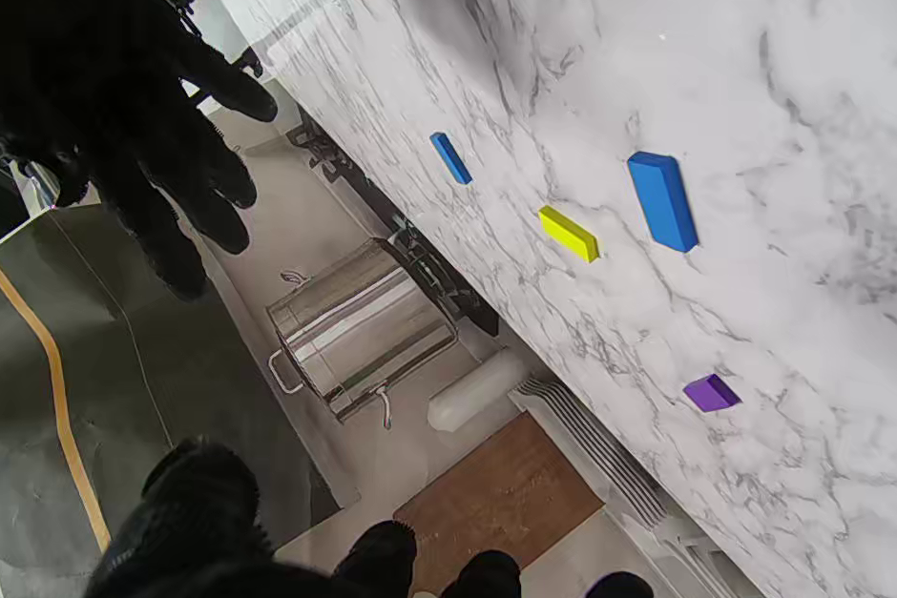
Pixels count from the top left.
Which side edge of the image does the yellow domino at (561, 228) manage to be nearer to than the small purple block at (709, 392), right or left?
Left
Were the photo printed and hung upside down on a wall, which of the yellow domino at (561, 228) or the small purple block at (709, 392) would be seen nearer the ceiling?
The small purple block
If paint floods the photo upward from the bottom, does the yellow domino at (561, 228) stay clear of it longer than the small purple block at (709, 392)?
Yes
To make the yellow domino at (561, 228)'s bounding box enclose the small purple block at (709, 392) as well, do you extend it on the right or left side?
Right
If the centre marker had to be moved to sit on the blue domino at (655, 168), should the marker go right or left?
Right
